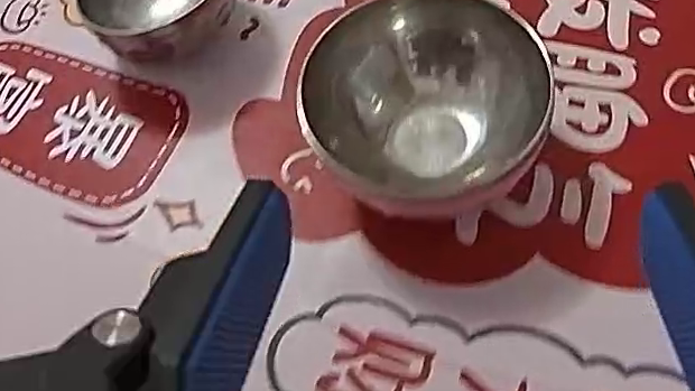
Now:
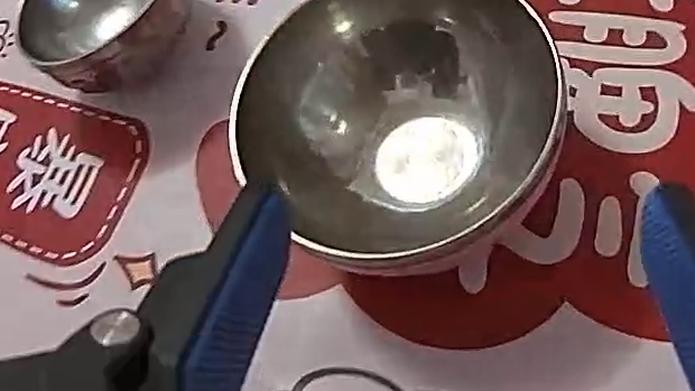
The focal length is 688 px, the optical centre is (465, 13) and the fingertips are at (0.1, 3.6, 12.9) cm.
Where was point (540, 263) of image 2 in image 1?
[518, 224]
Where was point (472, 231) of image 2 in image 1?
[470, 196]
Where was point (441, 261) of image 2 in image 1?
[444, 217]
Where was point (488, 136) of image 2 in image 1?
[489, 126]
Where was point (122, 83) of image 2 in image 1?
[169, 59]
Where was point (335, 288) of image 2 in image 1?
[355, 232]
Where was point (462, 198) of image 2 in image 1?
[462, 171]
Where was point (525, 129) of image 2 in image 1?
[522, 124]
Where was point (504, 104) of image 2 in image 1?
[509, 104]
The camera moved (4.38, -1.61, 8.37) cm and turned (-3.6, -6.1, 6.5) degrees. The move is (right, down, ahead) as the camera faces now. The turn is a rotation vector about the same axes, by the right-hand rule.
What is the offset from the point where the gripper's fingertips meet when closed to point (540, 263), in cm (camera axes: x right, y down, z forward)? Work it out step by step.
Same point in image 1: (518, 224)
Lens distortion: small
Corrected for the turn = (518, 224) rotated by (3.6, 6.1, -6.5) degrees = (612, 169)
Shift in y = 169 - 263 = -94 px
Pixels from centre = 169 - 13 = 156 px
Depth = (focal length * move down - pixels from centre * move ahead) / shift = (688 * (-1.61) - 156 * 8.37) / (-94) = (-1107.68 - 1305.72) / (-94) = -2413.4 / (-94) = 25.7 cm
Right of the camera ~ 2.9 cm
Down from the camera ~ 9.8 cm
From the fingertips = (right, down, depth) - fingertips = (2.9, 9.8, 25.7) - (0.1, 3.6, 12.9) = (2.8, 6.2, 12.8) cm
Would the fingertips close on that exact spot? no
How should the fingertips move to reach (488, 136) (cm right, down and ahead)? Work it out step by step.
Same point in image 1: (489, 126)
Lens distortion: small
Corrected for the turn = (489, 126) rotated by (3.6, 6.1, -6.5) degrees = (573, 75)
Shift in x = 573 - 488 = 85 px
Pixels from centre = 573 - 465 = 108 px
Depth = (focal length * move right - pixels from centre * move ahead) / shift = (688 * 4.38 - 108 * 8.37) / 85 = (3013.44 - 903.96) / 85 = 2109.48 / 85 = 24.8 cm
Right of the camera = (x - centre x) * depth / focal length = (488 - 465) * 24.8 / 688 = 0.8 cm
Down from the camera = (y - centre y) * depth / focal length = (136 - 13) * 24.8 / 688 = 4.4 cm
From the fingertips = (right, down, depth) - fingertips = (0.8, 4.4, 24.8) - (0.1, 3.6, 12.9) = (0.7, 0.8, 11.9) cm
Would the fingertips close on that exact spot? no
